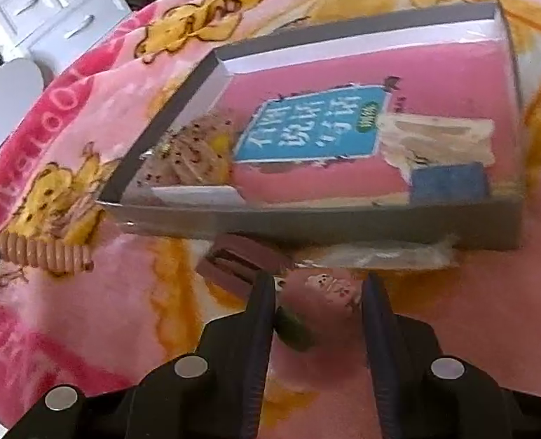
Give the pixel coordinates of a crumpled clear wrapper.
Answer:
(392, 254)

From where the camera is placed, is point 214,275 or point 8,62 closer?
point 214,275

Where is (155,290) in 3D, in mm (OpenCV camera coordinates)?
(-79, 50, 288)

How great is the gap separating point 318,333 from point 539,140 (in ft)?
0.70

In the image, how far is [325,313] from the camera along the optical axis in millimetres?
116

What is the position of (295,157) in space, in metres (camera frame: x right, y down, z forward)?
(0.018, -0.046, 0.318)

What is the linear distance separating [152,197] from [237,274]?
4.27 inches

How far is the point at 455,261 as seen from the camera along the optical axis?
0.21 meters

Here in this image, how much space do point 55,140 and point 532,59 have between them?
592 millimetres

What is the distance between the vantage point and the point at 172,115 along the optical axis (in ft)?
1.32

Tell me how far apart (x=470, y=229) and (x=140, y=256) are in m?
0.23

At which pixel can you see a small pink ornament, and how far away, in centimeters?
(333, 286), 12.0 centimeters

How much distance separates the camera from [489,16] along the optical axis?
0.30 meters

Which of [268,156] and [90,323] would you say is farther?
[268,156]

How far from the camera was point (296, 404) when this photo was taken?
197mm

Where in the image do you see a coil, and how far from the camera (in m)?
(45, 254), 0.226 m

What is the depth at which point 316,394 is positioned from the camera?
0.20 meters

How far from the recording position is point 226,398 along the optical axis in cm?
7.3

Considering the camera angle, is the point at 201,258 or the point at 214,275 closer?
the point at 214,275

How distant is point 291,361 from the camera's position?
12.3 centimetres
